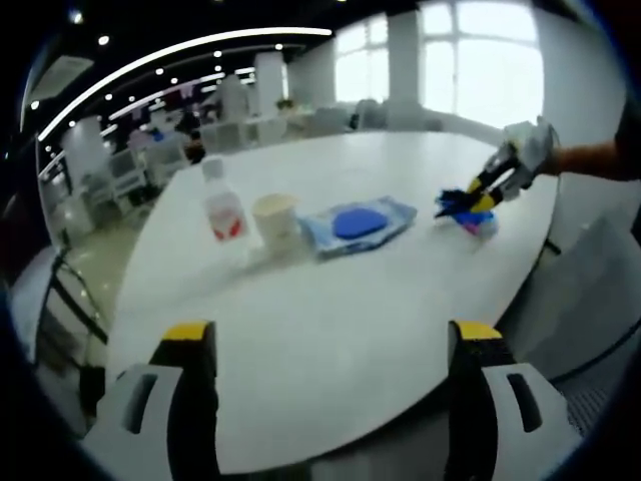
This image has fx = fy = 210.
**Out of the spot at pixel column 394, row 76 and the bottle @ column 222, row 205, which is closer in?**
bottle @ column 222, row 205

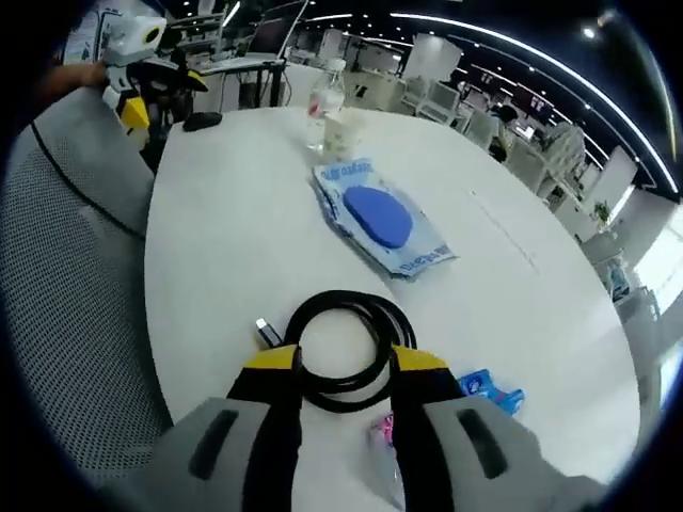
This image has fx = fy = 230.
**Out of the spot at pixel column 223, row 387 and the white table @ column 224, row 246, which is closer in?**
spot at pixel column 223, row 387

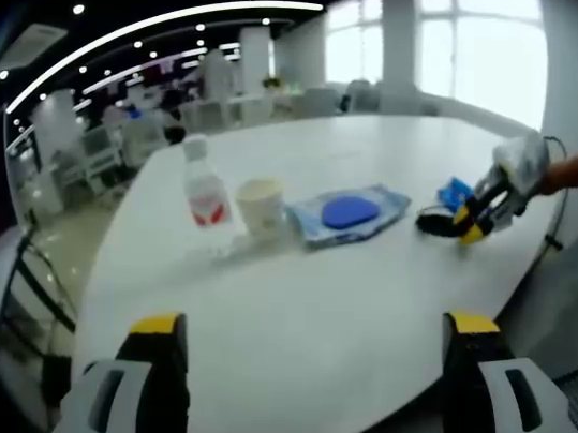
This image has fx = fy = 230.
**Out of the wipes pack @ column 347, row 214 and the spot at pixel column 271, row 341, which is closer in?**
spot at pixel column 271, row 341

